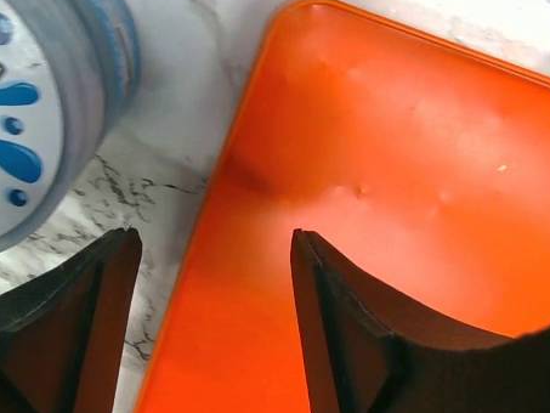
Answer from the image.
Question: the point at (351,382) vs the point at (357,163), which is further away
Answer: the point at (357,163)

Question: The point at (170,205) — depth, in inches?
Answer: roughly 6.6 inches

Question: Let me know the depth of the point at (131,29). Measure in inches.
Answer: roughly 5.3 inches

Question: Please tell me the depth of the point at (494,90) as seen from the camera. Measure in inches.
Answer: roughly 6.3 inches

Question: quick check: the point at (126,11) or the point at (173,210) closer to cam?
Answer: the point at (126,11)

